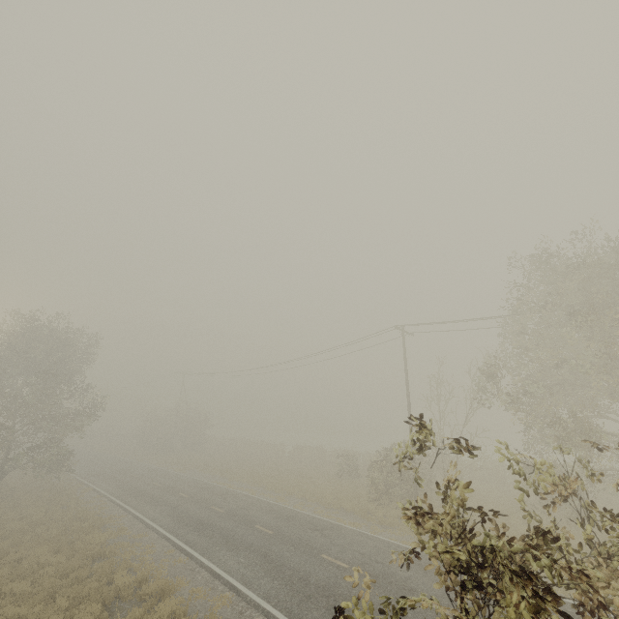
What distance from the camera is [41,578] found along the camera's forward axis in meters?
12.2

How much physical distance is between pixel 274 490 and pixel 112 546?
1270 centimetres

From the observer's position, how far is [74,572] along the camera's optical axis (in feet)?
39.2

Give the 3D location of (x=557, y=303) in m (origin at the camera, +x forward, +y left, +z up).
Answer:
(14.77, -11.84, 0.30)

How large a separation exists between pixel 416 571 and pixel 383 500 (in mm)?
8658

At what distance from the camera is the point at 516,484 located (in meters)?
4.37

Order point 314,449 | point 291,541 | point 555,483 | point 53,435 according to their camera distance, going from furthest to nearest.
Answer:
point 314,449 → point 53,435 → point 291,541 → point 555,483

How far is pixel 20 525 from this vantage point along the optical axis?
17.3 meters

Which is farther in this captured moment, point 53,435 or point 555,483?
point 53,435

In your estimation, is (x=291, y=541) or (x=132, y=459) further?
(x=132, y=459)

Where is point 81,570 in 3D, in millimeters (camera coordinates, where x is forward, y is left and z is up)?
(12094, 8900, -10185)

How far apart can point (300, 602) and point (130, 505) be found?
16.6 metres

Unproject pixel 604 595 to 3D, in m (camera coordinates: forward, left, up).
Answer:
(4.30, -4.11, -3.97)

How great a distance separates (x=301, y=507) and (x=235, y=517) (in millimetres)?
4490

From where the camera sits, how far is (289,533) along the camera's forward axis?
1578 cm

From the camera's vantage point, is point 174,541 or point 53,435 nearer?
point 174,541

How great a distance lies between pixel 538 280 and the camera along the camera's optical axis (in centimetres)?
1647

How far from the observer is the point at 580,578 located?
10.1 feet

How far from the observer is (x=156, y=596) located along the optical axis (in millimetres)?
11227

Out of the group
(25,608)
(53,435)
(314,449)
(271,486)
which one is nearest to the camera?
(25,608)

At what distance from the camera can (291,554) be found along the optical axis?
13539 mm
